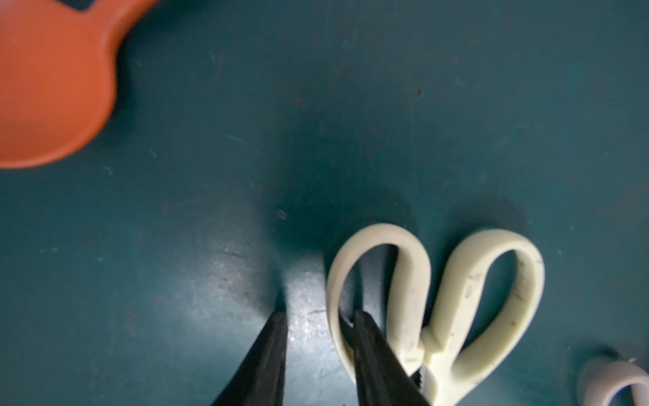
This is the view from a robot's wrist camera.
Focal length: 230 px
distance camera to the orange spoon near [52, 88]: 65 millimeters
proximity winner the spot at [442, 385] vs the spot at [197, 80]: the spot at [197, 80]
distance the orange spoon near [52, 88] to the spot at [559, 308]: 206 millimeters
